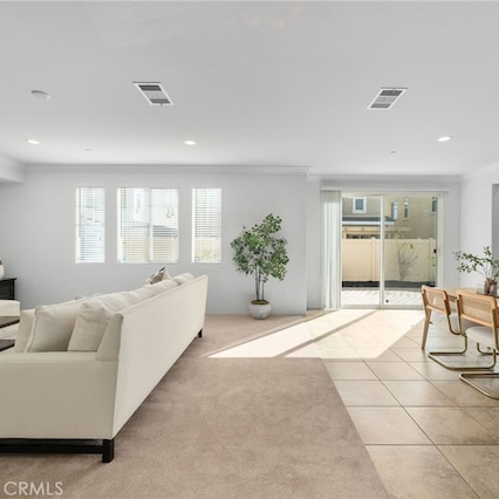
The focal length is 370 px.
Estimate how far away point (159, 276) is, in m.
4.477
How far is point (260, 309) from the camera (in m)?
6.203
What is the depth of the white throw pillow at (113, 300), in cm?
258.3
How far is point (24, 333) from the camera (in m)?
2.337
